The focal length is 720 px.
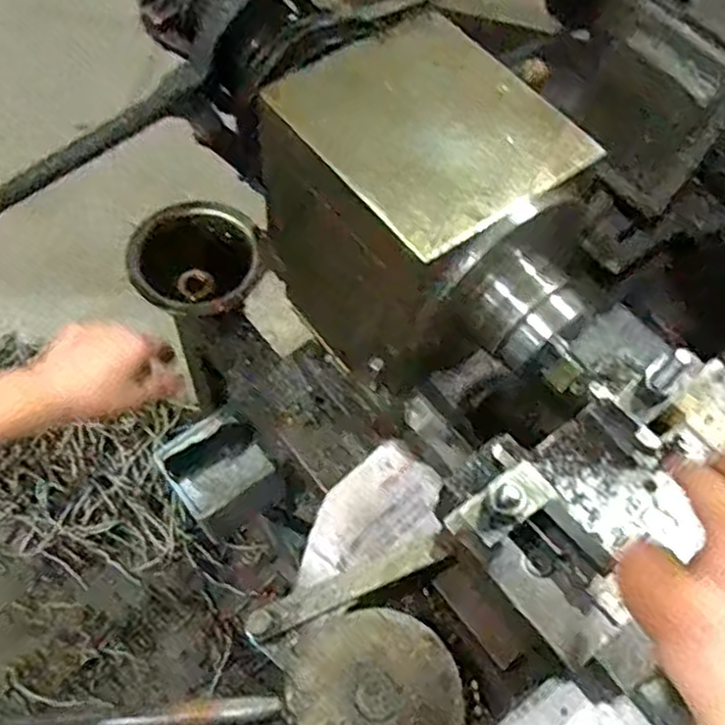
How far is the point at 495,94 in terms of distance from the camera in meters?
0.488

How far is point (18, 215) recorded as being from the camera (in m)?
1.531

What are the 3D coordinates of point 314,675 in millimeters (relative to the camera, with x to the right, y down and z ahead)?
(-29, 187, 422)

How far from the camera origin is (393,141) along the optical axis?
47.7 centimetres

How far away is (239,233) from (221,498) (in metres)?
0.269

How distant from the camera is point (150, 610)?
4.149 ft

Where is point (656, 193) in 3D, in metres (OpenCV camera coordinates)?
(0.253, -0.144, 0.638)

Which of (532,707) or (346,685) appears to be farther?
(532,707)

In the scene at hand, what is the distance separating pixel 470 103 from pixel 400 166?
0.072 m

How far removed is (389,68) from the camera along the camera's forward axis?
0.507 m

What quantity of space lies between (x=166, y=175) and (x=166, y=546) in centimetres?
84.0

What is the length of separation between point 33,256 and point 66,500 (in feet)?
1.929

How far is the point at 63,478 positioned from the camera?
1308 mm

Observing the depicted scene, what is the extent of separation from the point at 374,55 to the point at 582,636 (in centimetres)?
40.2

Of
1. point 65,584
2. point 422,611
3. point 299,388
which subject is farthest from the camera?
point 65,584

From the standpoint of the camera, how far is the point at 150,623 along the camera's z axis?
125.9 centimetres

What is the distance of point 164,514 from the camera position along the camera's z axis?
51.68 inches

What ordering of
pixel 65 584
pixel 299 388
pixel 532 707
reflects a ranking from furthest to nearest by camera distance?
pixel 65 584
pixel 299 388
pixel 532 707

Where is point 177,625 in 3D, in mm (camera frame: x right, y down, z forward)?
(-332, 472, 1265)

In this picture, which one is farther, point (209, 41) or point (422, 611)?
point (209, 41)

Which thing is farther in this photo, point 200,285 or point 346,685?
point 200,285

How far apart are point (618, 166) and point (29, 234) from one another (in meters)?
1.320

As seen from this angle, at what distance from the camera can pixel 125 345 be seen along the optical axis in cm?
54.8
